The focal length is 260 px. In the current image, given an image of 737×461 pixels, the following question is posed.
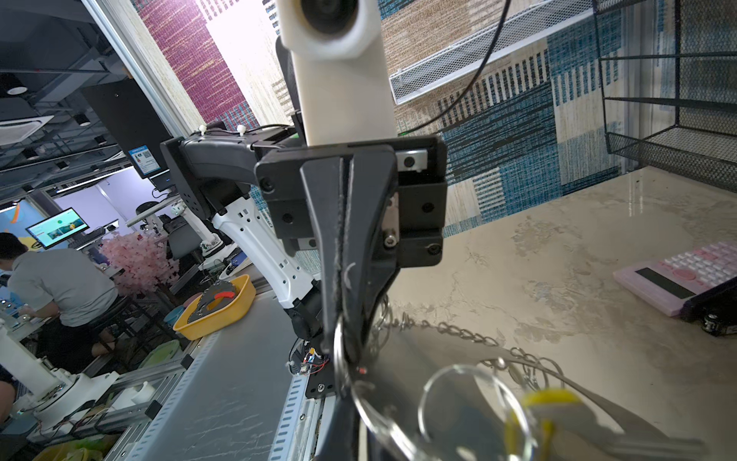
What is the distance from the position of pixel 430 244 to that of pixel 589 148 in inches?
28.99

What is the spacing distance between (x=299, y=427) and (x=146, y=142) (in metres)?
0.808

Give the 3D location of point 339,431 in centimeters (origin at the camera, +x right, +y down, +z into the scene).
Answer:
(-0.6, 4.7, 6.4)

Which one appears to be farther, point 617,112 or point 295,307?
point 617,112

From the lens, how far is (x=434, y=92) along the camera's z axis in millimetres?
608

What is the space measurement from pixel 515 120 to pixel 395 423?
719mm

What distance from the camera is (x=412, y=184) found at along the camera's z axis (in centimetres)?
14.7

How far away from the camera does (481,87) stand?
0.597m

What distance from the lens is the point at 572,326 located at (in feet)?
1.238

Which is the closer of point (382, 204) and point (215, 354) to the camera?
point (382, 204)

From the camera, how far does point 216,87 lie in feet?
2.102

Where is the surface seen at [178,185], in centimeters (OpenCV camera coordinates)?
(-28.8, -6.0, 40.0)

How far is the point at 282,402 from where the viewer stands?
489 mm

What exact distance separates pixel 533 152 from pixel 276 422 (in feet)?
2.598

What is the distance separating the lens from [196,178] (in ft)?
1.268

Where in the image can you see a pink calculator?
(678, 275)

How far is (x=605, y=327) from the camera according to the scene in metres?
0.359

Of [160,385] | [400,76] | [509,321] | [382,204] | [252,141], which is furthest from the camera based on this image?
[160,385]
